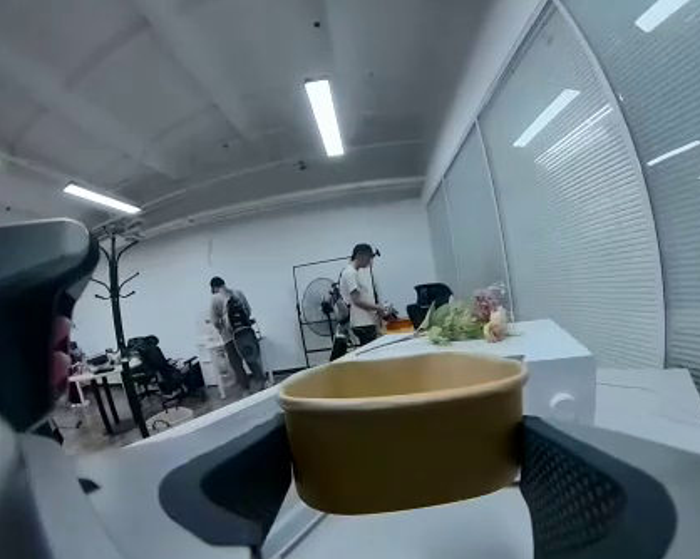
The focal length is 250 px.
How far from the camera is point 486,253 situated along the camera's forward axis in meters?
2.062

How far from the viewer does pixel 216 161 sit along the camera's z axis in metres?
4.499

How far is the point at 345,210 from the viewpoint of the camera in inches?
181.89

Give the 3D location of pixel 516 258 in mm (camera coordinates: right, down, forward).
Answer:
(1178, -172, 1561)

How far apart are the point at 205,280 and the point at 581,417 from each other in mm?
5708

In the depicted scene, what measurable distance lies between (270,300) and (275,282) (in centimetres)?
34.9

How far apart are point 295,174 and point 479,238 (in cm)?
365.7

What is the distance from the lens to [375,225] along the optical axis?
177.59 inches

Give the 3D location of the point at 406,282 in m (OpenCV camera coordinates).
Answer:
(0.971, 0.037, 4.334)

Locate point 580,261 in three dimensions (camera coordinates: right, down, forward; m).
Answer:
(1.111, -0.112, 0.926)

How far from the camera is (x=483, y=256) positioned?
2.160 m

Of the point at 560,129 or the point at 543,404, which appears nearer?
the point at 543,404

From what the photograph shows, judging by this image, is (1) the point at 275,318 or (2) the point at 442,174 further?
(1) the point at 275,318

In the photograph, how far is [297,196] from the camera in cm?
433.1

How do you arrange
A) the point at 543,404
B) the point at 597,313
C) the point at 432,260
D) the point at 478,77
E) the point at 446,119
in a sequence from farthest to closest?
1. the point at 432,260
2. the point at 446,119
3. the point at 478,77
4. the point at 597,313
5. the point at 543,404

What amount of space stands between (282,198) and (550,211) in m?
4.097

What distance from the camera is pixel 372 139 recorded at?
4.192m

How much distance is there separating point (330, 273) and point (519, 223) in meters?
3.392

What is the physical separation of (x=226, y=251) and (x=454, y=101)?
4.559 m

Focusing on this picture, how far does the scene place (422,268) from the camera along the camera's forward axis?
169.59 inches

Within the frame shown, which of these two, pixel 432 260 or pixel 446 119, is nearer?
pixel 446 119

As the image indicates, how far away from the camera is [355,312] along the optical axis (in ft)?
9.293

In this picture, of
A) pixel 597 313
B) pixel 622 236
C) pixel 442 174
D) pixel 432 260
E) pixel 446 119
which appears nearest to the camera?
pixel 622 236
